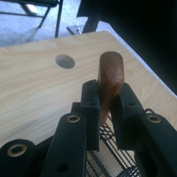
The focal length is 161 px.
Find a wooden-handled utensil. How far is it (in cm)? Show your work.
Pixel: (110, 79)
Edge pixels: (99, 88), (121, 88)
Size in pixels = 121 - 99 = 22 px
Actual size ≈ 1.2 cm
Depth = focal length * actual size / size in pixels = 161 * 1.2 / 22 = 8.8 cm
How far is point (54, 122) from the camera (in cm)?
29.5
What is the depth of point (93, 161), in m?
0.270
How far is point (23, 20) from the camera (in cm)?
137.5
